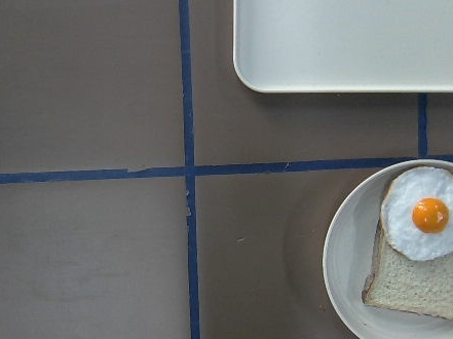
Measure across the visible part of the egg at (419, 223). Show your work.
True size ≈ 9.0 cm
Edges: (401, 252), (452, 175)
Size in pixels = √((452 − 401)² + (252 − 175)²) = 92 px
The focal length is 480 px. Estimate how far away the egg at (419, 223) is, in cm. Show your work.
Distance = focal length × true size ÷ size in pixels = 480 × 9.0 ÷ 92 = 47.0 cm
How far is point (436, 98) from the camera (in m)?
0.483
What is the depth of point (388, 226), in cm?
46.8
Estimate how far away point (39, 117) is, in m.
0.487
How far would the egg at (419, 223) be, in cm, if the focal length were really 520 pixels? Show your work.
Distance = focal length × true size ÷ size in pixels = 520 × 9.0 ÷ 92 = 50.9 cm
